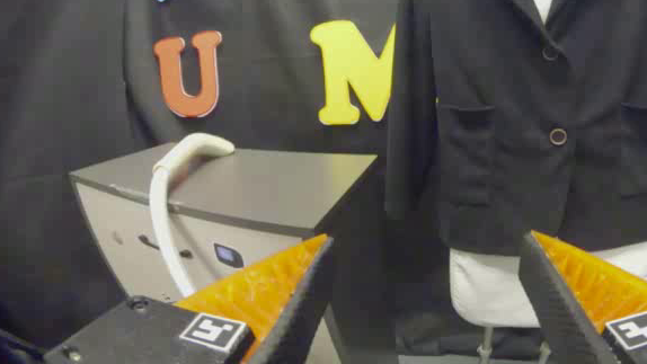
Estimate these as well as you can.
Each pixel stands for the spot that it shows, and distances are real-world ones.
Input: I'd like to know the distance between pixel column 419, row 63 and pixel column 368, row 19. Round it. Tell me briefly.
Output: Close to 39 cm.
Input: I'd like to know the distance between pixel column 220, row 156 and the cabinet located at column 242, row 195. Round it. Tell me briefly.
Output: Close to 25 cm.
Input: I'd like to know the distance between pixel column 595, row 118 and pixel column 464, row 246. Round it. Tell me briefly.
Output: Close to 27 cm.
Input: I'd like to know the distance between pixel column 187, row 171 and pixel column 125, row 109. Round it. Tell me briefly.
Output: Close to 74 cm.
